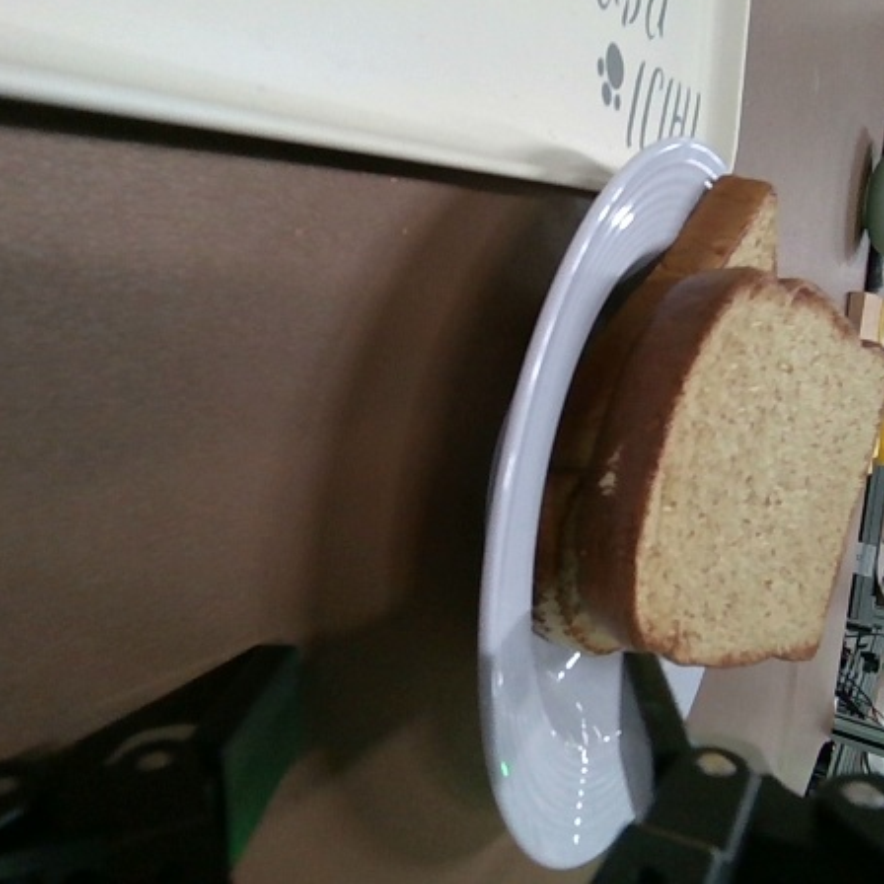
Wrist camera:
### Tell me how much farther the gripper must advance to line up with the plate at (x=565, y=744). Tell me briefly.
Still 5.1 cm.

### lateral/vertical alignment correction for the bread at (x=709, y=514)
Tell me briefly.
Roughly 6.2 cm right and 3.5 cm up.

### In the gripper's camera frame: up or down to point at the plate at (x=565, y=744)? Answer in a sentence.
Camera frame says down.

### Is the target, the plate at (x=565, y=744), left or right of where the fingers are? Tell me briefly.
Looks like right.

